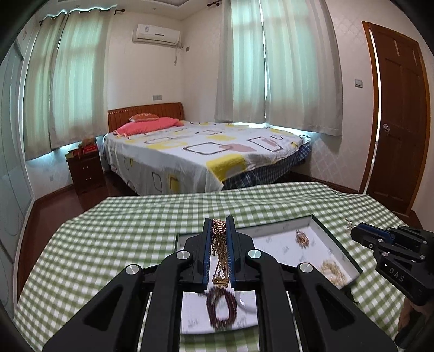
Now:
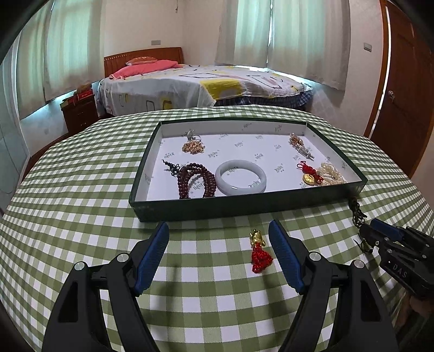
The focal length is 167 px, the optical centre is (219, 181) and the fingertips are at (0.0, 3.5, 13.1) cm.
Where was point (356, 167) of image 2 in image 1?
[353, 260]
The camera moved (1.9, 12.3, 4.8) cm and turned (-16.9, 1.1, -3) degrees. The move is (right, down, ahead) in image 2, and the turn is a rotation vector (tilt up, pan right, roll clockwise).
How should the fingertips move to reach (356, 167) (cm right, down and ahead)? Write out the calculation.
In image 1: (353, 260)
Lens distortion: too large to triangulate
Estimated depth ~ 21.4 cm
Right of the camera ~ 23.5 cm
Down from the camera ~ -2.4 cm
Offset = (right, down, depth) - fingertips = (23.5, -2.4, 21.4) - (0.0, 3.5, 13.1) = (23.5, -5.9, 8.3) cm
Would the fingertips close on that exact spot? no
